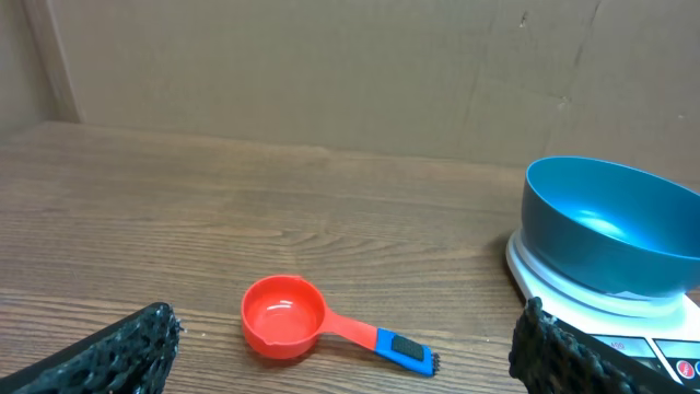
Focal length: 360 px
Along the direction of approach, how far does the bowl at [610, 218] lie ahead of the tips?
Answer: 26.2 centimetres.
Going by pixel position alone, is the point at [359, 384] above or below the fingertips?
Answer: Below.
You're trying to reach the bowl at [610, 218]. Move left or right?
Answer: Right.
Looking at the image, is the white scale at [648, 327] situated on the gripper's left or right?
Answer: Right.
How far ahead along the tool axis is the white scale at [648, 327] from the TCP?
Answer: 14.3 centimetres.
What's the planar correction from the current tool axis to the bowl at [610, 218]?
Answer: 28.1 centimetres to the right, 11.5 centimetres down.
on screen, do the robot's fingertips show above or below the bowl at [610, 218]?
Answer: Below.
